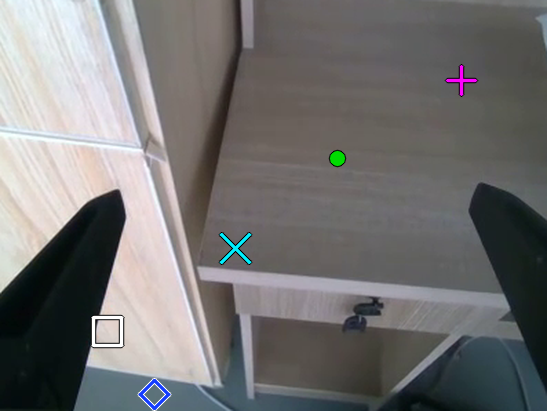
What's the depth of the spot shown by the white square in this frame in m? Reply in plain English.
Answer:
Somewhere near 0.748 m.
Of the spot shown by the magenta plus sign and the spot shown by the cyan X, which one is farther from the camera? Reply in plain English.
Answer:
My answer is the spot shown by the magenta plus sign.
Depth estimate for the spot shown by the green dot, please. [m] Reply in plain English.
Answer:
Roughly 0.506 m from the viewpoint.
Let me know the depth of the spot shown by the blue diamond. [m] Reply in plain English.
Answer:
The spot shown by the blue diamond sits about 1.011 m away.
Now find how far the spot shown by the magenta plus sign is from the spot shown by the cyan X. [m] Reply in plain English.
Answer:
They're about 0.377 m apart.
